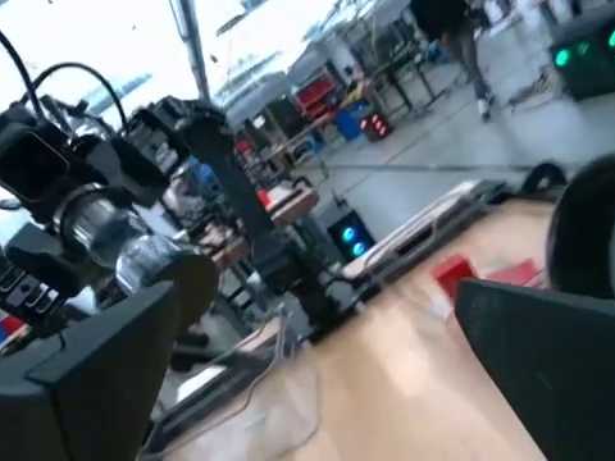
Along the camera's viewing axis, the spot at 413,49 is 17.3 feet out.
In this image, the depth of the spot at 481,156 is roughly 12.0 feet.
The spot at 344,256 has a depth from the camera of 9.0 feet.
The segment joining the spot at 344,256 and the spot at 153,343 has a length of 8.8 feet.
